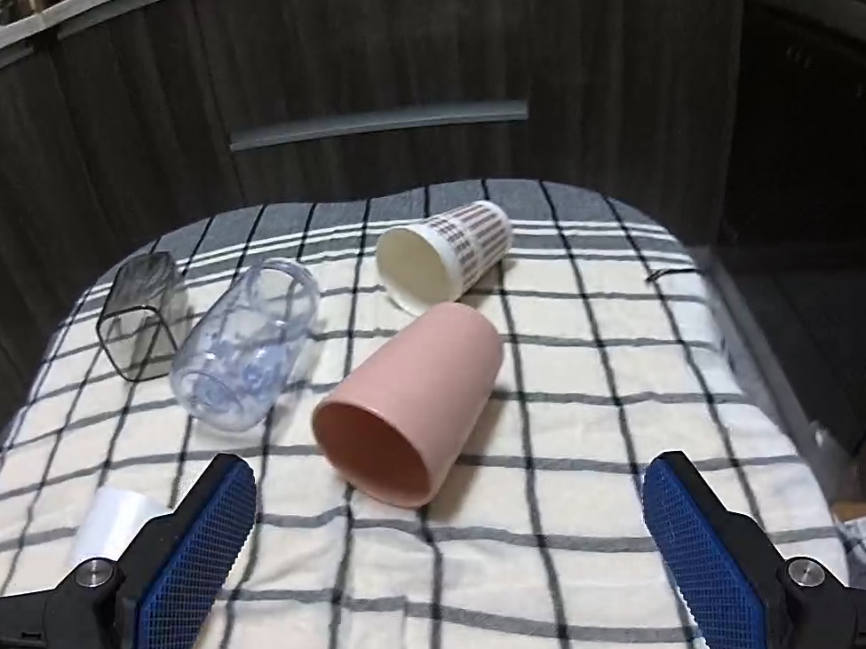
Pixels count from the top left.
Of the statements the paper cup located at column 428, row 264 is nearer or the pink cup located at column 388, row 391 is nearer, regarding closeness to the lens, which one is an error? the paper cup is nearer
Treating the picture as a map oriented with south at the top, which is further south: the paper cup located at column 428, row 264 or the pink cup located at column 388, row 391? the paper cup
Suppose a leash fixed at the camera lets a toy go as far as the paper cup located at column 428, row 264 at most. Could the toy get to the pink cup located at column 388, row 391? yes
